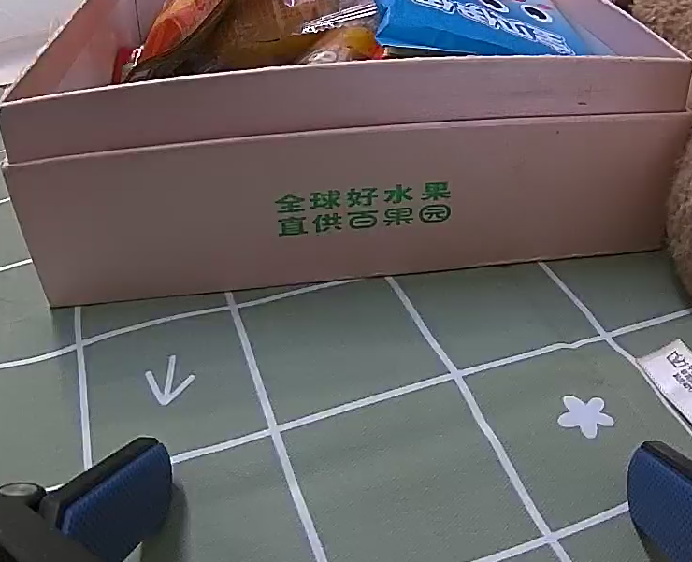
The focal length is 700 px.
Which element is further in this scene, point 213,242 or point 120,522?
point 213,242

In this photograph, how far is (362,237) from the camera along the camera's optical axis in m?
0.202

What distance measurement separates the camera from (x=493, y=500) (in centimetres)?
14.8

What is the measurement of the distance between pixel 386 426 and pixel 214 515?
4.7 cm

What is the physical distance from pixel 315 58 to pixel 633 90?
12.1cm

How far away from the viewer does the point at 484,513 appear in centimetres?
14.6

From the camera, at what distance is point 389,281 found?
210 millimetres

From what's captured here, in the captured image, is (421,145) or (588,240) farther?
(588,240)

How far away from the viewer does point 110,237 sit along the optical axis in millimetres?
193

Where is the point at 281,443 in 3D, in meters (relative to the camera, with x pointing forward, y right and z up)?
(0.165, -0.016, -0.039)

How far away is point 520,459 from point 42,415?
124 mm

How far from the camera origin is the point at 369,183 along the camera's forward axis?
190mm

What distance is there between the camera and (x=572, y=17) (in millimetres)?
256

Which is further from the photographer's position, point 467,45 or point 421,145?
point 467,45

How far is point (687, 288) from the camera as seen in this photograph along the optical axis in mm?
197

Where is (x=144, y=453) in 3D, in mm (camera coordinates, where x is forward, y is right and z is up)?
(130, -40, -34)

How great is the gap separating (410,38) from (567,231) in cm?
7.6

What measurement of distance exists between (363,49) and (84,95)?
0.122 meters

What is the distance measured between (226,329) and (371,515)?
0.241 feet

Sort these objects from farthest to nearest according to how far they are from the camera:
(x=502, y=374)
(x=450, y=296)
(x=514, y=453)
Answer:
(x=450, y=296) > (x=502, y=374) > (x=514, y=453)

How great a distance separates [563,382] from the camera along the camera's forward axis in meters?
0.175

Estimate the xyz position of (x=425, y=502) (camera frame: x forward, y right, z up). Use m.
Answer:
(0.149, 0.017, -0.049)

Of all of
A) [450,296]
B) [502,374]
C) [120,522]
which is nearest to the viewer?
[120,522]
